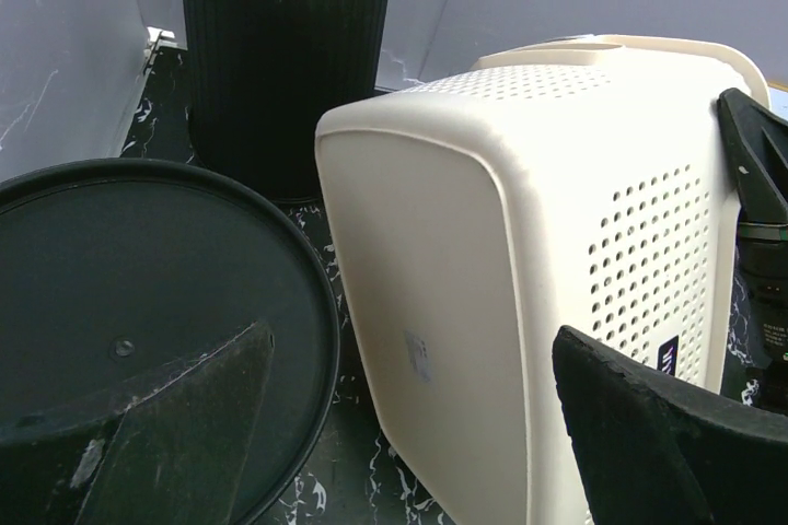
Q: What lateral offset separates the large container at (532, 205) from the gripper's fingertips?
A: Right 2.0in
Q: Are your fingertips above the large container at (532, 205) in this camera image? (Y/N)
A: N
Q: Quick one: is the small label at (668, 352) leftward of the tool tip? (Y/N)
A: N
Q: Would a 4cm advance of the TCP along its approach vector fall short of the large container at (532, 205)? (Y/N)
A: Y
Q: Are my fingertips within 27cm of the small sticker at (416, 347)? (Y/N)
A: Y
